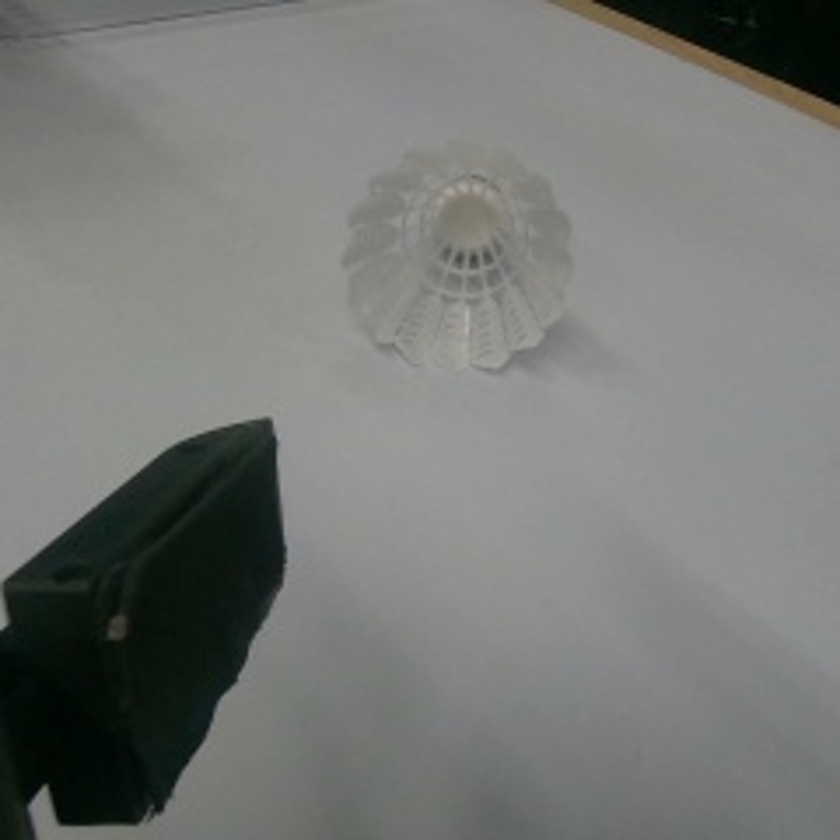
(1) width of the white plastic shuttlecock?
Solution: Approximately 0.062m
